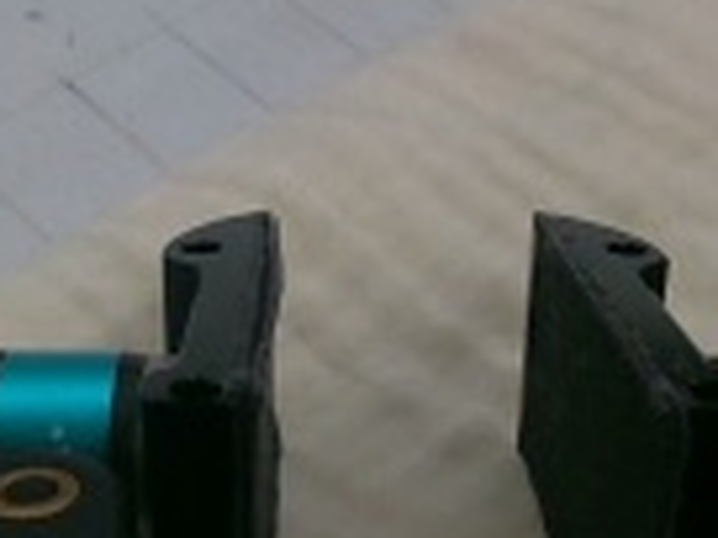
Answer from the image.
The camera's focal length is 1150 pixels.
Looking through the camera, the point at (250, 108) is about 16.5 cm away.
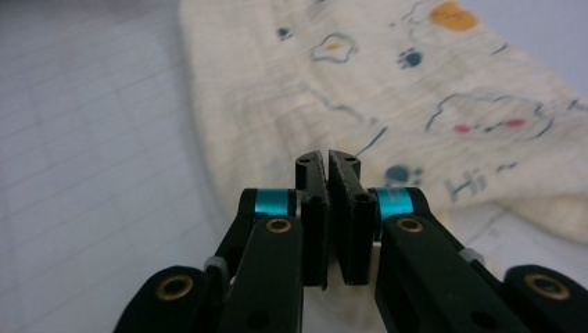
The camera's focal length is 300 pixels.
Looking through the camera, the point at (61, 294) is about 12.9 cm away.
